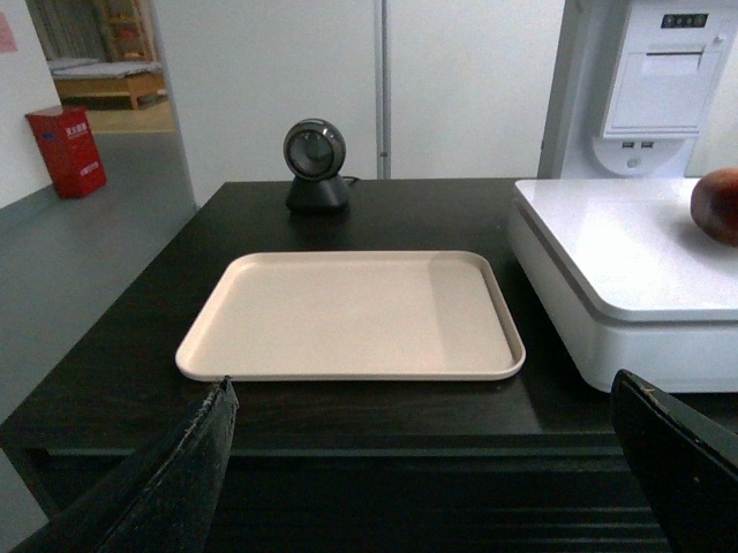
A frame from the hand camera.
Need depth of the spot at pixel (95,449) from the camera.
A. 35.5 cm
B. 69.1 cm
A
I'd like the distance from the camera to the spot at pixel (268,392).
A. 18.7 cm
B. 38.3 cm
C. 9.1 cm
B
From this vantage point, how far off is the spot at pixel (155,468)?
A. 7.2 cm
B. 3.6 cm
A
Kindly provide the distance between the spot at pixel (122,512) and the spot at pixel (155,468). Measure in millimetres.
8 mm
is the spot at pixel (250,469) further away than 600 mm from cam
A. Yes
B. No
B
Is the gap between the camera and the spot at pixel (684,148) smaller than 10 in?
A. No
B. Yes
A
